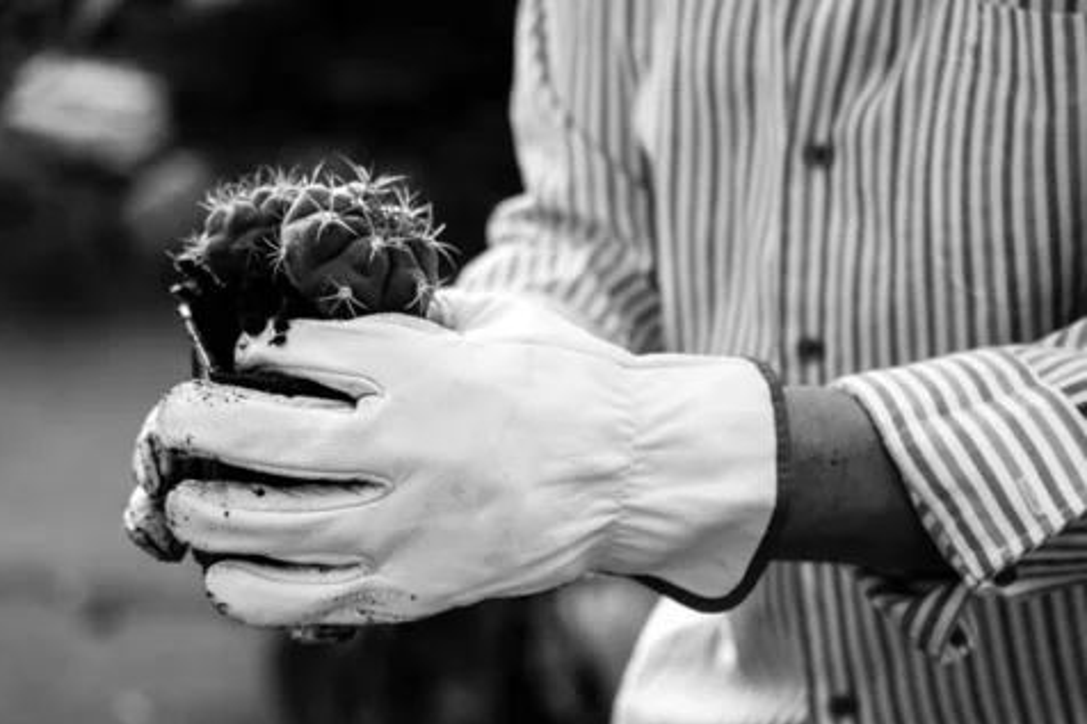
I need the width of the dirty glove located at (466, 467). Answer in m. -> 0.109 meters.
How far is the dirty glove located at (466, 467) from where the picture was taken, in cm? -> 102.3 centimeters.
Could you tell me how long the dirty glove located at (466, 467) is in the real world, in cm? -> 23.0 centimeters.
